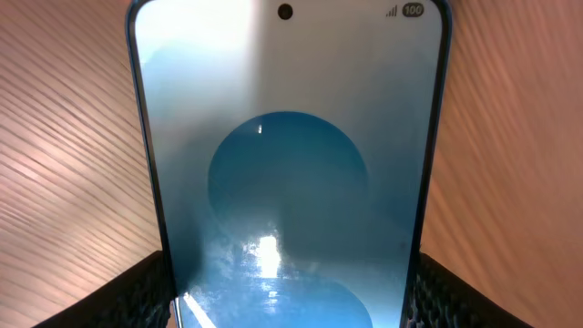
Vertical offset of the phone w.r.t. gripper axis, gripper frame. [metres]

0.057 metres up

